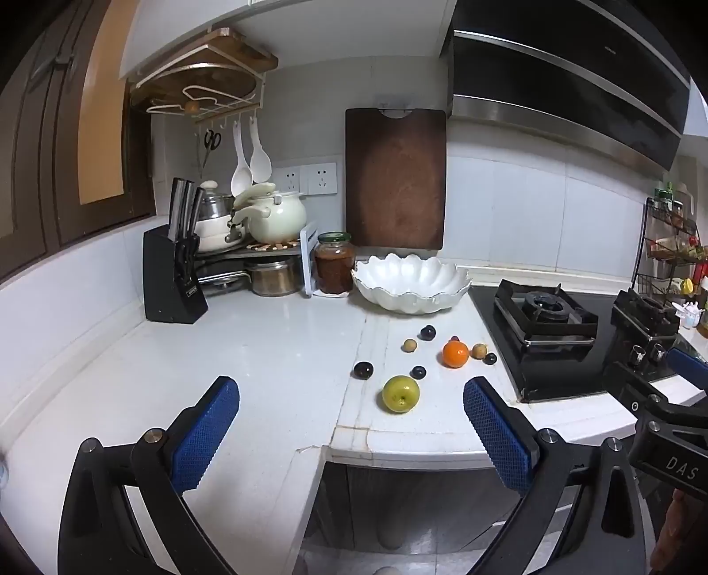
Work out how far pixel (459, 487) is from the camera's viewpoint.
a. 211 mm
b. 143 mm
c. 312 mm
c.

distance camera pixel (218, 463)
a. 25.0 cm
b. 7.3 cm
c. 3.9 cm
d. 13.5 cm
a.

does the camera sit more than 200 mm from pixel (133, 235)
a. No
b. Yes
b.

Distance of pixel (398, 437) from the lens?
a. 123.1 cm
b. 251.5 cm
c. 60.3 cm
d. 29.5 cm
d.

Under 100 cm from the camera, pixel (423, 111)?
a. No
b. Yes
b.

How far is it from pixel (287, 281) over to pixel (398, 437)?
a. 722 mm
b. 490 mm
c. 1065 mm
b.

